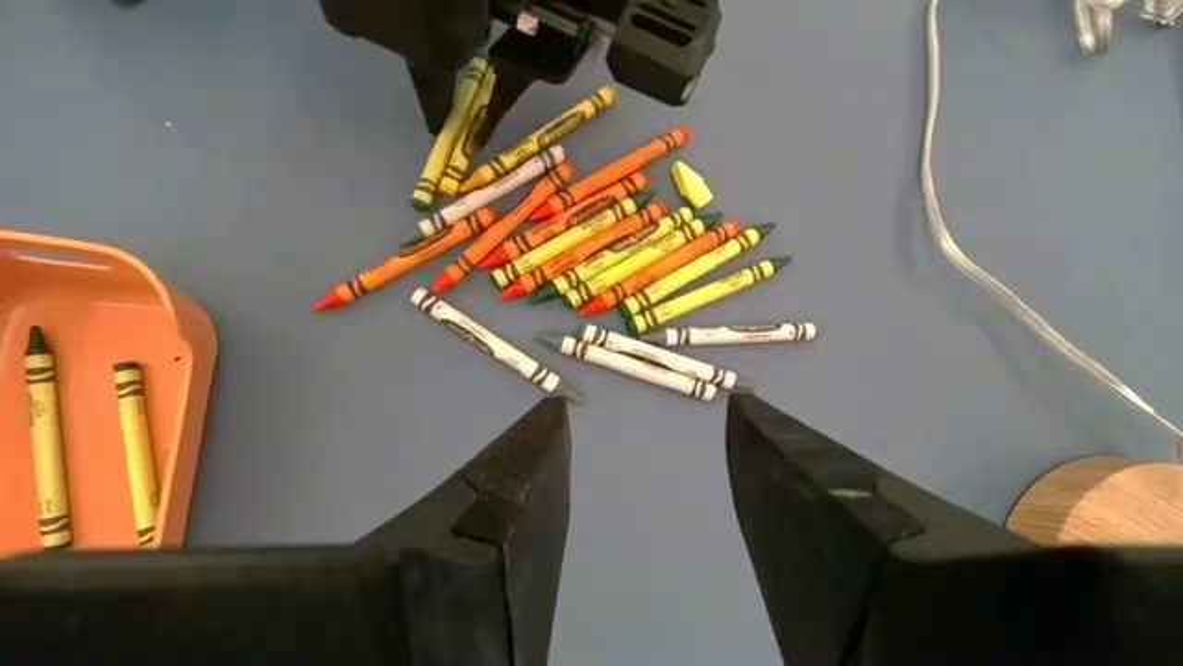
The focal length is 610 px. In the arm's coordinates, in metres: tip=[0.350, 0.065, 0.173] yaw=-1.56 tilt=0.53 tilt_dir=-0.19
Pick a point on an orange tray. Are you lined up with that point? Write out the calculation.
Orange tray: at (80, 289)
Spot straight below the gripper: (572, 429)
Offset right in the picture ~ -0.207 m
Offset up in the picture ~ 0.057 m
Picture right, in the arm's axes = (cos(yaw), sin(yaw)) = (cos(-1.56), sin(-1.56)) = (0.011, -1.000)
Picture up, in the arm's axes = (-sin(yaw), cos(yaw)) = (1.000, 0.011)
Move = offset right * picture right + offset up * picture up = -0.207 * (0.011, -1.000) + 0.057 * (1.000, 0.011) = (0.055, 0.208) m
Goal = tip + move = (0.350, 0.065) + (0.055, 0.208) = (0.405, 0.273) m
Distance to move = sqrt(0.055**2 + 0.208**2) = 0.215 m
Lined up (within 0.02 m)? 0.215 >= 0.02, so no
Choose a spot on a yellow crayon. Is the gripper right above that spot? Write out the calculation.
Yellow crayon: at (729, 285)
Spot straight below the gripper: (572, 429)
Offset right in the picture ~ 0.077 m
Offset up in the picture ~ 0.070 m
Picture right, in the arm's axes = (cos(yaw), sin(yaw)) = (cos(-1.56), sin(-1.56)) = (0.011, -1.000)
Picture up, in the arm's axes = (-sin(yaw), cos(yaw)) = (1.000, 0.011)
Move = offset right * picture right + offset up * picture up = 0.077 * (0.011, -1.000) + 0.070 * (1.000, 0.011) = (0.071, -0.076) m
Goal = tip + move = (0.350, 0.065) + (0.071, -0.076) = (0.421, -0.011) m
Distance to move = sqrt(0.071**2 + (-0.076)**2) = 0.104 m
Lined up (within 0.02 m)? 0.104 >= 0.02, so no
